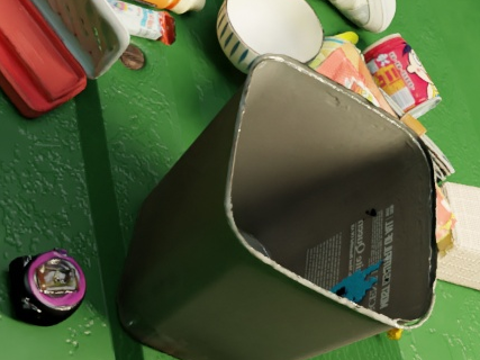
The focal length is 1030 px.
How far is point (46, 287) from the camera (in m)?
0.806
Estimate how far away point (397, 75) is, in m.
1.184
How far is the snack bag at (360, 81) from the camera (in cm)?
102.7
